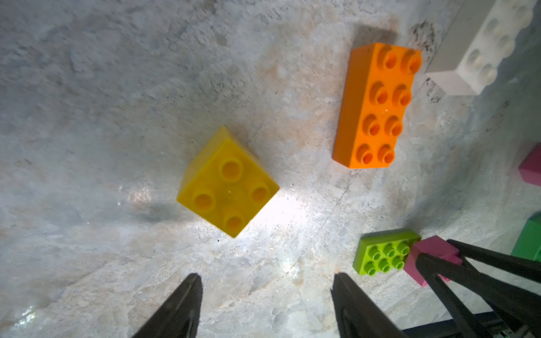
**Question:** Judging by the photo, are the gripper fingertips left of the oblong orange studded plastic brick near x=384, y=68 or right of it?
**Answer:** left

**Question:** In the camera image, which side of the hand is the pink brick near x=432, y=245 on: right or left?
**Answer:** right

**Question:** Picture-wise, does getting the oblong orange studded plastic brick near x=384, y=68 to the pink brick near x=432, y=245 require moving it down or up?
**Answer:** down

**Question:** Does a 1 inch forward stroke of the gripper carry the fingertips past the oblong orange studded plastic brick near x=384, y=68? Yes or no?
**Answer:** No

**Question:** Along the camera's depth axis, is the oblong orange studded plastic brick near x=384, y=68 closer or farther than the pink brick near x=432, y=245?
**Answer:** closer

